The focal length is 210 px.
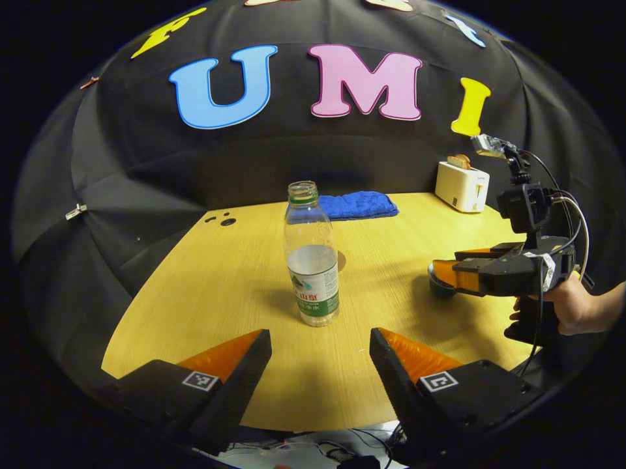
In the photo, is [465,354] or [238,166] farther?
[238,166]

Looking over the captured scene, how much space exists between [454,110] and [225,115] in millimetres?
773

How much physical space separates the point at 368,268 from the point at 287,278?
0.517 feet

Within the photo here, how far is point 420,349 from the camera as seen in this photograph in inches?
3.91

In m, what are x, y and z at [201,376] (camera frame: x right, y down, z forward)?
(-0.056, 0.077, 0.068)

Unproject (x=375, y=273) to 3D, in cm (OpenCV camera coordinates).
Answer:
(11.9, 8.4, 38.4)

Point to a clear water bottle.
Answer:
(312, 260)

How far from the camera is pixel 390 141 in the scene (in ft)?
1.974

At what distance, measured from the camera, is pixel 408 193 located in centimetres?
75.7

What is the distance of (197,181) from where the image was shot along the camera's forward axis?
61.9 cm

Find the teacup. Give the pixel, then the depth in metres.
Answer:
(436, 291), 0.299 metres

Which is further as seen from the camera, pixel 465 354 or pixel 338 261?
pixel 338 261

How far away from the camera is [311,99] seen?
49.1cm

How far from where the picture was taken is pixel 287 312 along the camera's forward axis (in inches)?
12.47

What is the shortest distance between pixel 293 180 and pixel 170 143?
1.495 feet

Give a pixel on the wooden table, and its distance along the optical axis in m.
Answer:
(218, 293), 0.358 m

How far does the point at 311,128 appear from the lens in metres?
0.557

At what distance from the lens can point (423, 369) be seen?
7.7 cm

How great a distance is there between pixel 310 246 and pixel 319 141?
0.502m

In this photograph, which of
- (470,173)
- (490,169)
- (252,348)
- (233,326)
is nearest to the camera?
(252,348)
